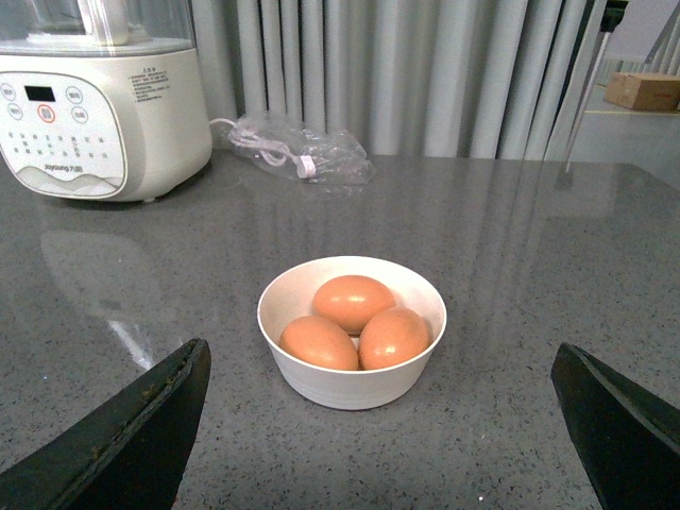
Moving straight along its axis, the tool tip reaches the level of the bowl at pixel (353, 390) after 9.2 cm.
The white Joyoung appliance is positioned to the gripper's left.
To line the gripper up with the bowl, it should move 0.1 cm left and 11.1 cm down.
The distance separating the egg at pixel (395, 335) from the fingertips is 15.1 cm.
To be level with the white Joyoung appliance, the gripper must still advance 36.7 cm.
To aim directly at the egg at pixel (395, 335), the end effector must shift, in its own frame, down.
